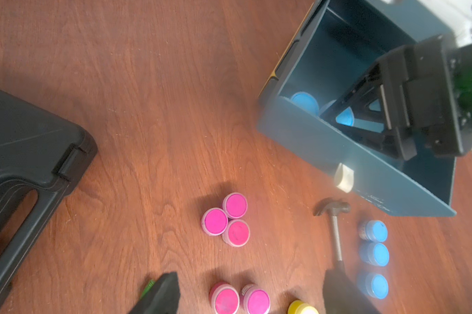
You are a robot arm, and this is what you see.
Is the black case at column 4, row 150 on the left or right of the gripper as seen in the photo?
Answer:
left
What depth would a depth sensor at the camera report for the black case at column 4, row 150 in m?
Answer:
~0.230 meters
